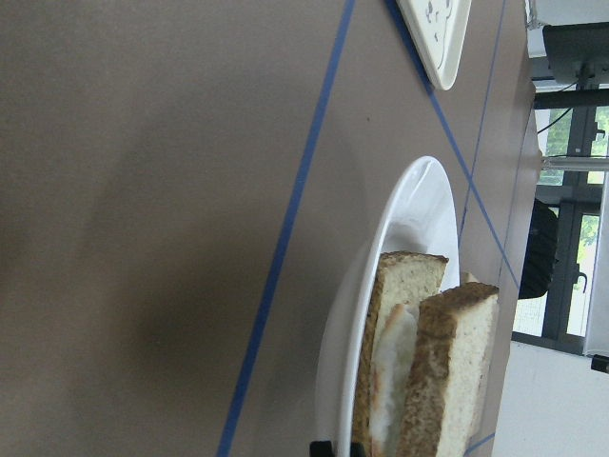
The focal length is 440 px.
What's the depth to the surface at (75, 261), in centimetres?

About 14.7 cm from the camera.

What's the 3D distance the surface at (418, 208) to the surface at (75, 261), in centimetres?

18.8 cm

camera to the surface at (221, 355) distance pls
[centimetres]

Looks like 21.5 cm.

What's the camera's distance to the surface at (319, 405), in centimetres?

Looks like 18.0 cm.

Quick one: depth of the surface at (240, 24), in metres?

0.199 m.

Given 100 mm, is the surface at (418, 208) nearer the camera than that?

No.

